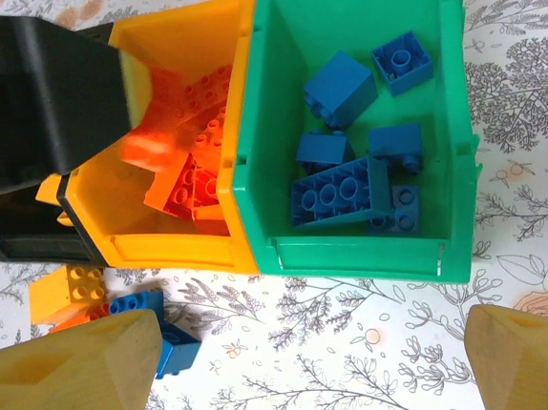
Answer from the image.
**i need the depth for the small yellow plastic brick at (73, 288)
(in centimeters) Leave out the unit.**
28

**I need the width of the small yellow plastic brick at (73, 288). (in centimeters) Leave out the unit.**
4

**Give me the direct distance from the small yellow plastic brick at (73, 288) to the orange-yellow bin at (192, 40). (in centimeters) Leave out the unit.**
21

